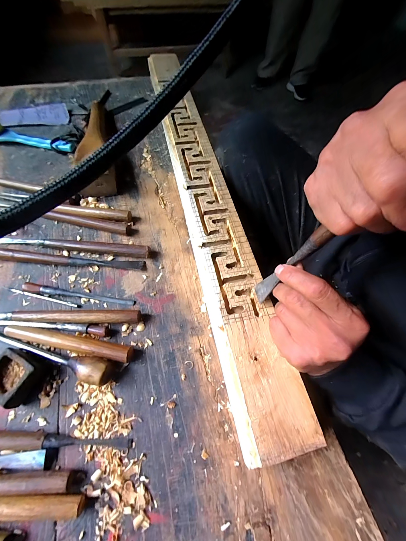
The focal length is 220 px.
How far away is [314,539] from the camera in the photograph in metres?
0.205

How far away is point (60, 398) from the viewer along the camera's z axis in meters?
0.254

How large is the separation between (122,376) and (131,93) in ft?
2.200

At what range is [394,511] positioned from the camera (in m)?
0.576

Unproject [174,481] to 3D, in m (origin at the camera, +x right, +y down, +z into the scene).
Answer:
(-0.029, 0.216, 0.222)

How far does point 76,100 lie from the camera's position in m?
0.536

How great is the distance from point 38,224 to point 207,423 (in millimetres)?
391

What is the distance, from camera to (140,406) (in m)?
0.251

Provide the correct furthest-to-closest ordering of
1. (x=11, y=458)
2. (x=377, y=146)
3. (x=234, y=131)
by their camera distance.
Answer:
(x=234, y=131)
(x=11, y=458)
(x=377, y=146)

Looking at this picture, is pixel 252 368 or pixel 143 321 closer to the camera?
pixel 252 368

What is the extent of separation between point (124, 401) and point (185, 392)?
71mm

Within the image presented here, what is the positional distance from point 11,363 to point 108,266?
15.8 centimetres

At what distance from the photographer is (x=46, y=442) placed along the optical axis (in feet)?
0.737

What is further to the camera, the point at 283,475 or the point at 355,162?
the point at 283,475

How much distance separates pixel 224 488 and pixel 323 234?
0.266 m

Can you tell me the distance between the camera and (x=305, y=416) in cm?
22.8

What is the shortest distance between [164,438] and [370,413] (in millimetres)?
225

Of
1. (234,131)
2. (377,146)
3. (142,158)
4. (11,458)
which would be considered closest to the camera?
(377,146)

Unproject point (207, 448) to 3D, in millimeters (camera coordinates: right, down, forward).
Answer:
(4, 192, 234)

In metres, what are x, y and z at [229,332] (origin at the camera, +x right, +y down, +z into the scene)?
(0.032, 0.074, 0.262)

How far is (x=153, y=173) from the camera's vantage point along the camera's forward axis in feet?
1.415

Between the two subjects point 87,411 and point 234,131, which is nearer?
point 87,411

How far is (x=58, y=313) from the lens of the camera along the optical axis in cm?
28.0
